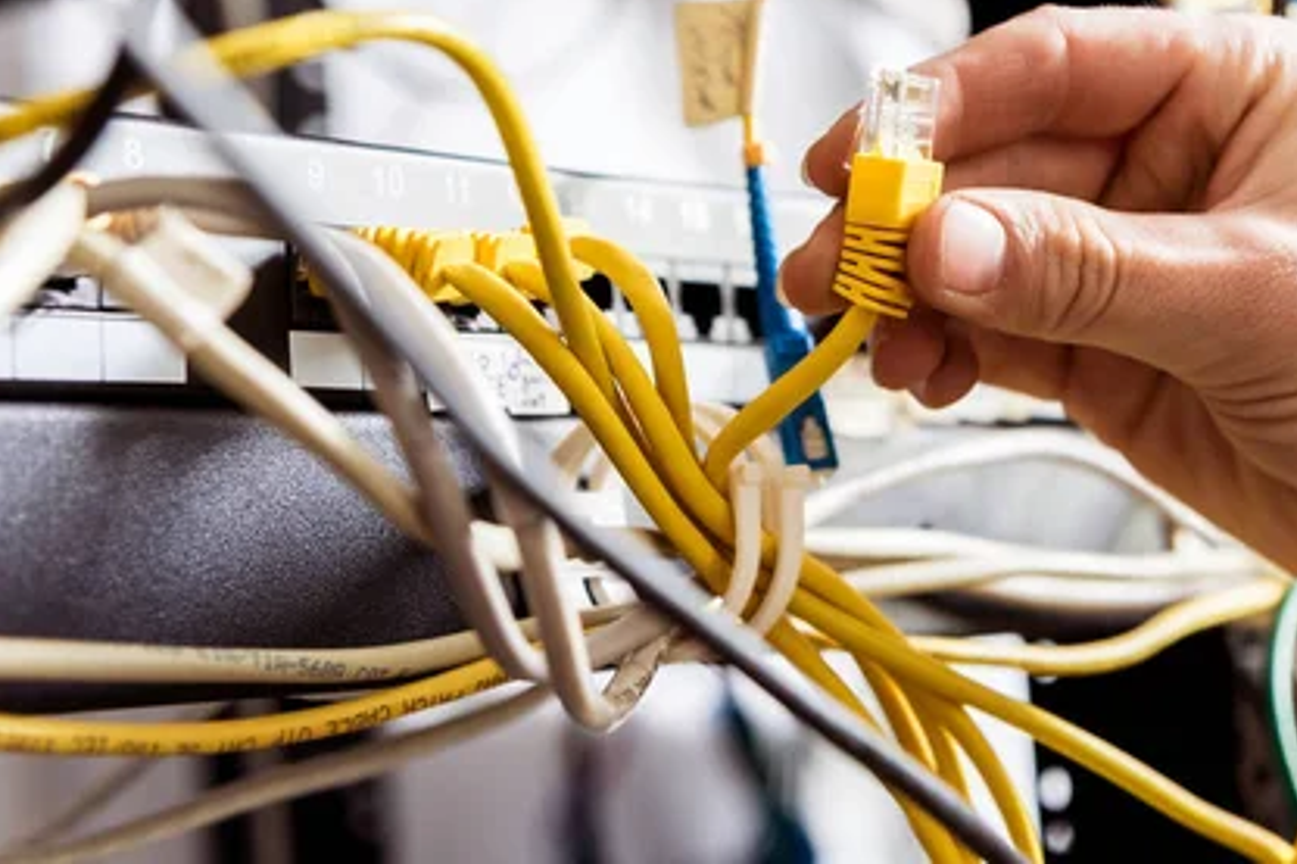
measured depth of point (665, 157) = 45.5 cm
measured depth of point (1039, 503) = 47.4 cm
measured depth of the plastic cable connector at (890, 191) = 35.0 cm
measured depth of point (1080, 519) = 48.3 cm
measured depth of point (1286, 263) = 37.9 cm
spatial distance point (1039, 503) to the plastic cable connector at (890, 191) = 14.0 cm
